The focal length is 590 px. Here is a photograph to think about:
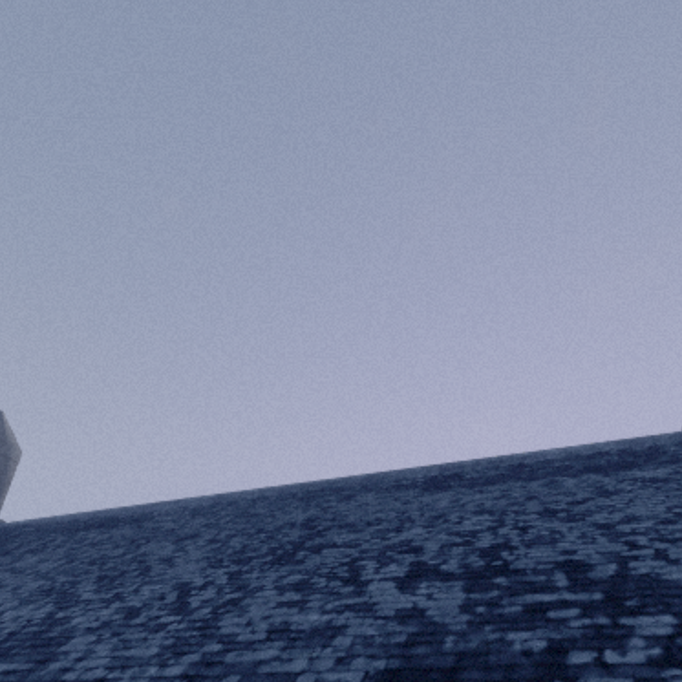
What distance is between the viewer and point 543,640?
200 inches

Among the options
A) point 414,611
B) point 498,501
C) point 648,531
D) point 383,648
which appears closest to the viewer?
point 383,648

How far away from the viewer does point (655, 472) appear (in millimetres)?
9378

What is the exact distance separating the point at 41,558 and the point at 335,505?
6243mm

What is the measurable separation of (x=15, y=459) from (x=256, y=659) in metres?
16.4

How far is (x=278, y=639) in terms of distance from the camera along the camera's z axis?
252 inches

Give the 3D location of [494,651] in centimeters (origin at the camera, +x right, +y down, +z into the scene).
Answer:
(147, 301, 509)

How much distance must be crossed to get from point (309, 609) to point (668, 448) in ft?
24.3

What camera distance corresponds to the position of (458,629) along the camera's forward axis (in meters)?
5.64

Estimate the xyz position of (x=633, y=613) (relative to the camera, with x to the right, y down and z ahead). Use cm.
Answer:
(291, 273, 519)

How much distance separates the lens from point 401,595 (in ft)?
22.2

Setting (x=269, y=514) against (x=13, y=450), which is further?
(x=13, y=450)

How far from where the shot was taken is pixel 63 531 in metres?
14.5

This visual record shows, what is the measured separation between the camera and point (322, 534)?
985cm

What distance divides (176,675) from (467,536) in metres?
4.34

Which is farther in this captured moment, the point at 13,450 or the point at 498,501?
the point at 13,450

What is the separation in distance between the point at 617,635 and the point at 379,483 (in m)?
7.67

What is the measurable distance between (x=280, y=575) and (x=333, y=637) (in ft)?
7.78

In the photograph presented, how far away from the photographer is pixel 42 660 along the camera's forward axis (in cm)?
739

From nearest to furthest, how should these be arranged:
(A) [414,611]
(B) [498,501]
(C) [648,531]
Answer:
(A) [414,611], (C) [648,531], (B) [498,501]

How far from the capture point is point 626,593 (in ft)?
18.4

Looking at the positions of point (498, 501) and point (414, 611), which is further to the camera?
point (498, 501)

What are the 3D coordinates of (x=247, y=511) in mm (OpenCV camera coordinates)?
(-2010, 3841, 12653)
